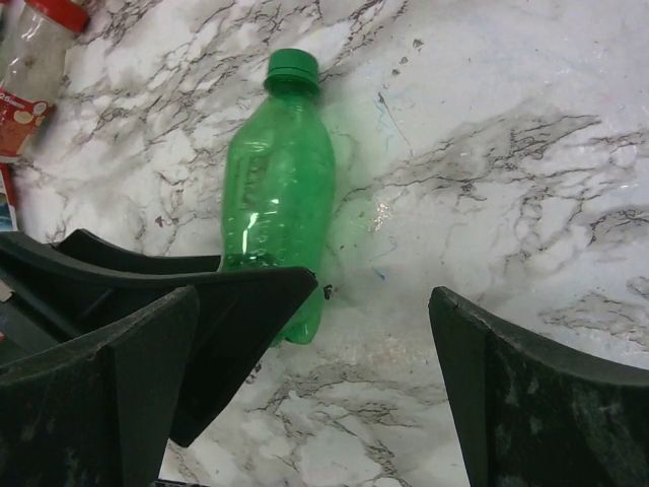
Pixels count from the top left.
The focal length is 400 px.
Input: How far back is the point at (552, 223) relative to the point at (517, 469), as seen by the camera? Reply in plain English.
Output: I'd say 11.7 cm.
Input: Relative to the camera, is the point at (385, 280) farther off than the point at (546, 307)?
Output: yep
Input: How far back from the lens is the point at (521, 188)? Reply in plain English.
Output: I'd say 20.4 cm.
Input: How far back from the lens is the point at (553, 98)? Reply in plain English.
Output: Estimated at 19.6 cm.
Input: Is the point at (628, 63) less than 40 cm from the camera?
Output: yep
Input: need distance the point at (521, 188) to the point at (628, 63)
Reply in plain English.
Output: Close to 7.1 cm.
